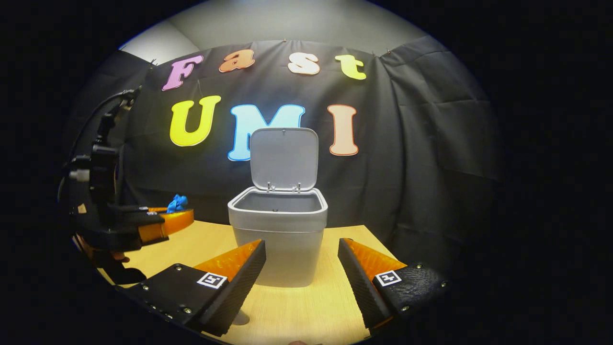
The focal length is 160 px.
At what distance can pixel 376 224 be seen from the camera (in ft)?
2.54

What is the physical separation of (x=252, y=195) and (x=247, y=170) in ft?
0.89

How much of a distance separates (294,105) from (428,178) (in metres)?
0.79

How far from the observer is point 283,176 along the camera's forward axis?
0.43m

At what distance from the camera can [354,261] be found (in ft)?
0.31

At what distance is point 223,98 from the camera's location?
58.4 centimetres

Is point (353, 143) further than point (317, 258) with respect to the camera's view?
Yes

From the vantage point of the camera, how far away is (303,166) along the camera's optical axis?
0.43 metres

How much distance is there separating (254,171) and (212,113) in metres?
0.47

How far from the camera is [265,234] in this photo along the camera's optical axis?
25.8cm

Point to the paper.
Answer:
[177, 203]

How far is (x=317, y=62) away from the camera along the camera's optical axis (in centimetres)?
64.6

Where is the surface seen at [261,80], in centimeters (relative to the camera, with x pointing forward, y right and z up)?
(61.0, -21.6, 55.7)

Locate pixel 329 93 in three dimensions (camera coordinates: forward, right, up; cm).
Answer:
(67.8, 13.7, 48.8)

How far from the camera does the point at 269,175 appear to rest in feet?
1.41

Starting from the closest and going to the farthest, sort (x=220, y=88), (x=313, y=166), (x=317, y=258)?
(x=317, y=258)
(x=313, y=166)
(x=220, y=88)

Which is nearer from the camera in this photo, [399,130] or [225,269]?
[225,269]

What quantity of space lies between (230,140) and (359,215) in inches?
30.93
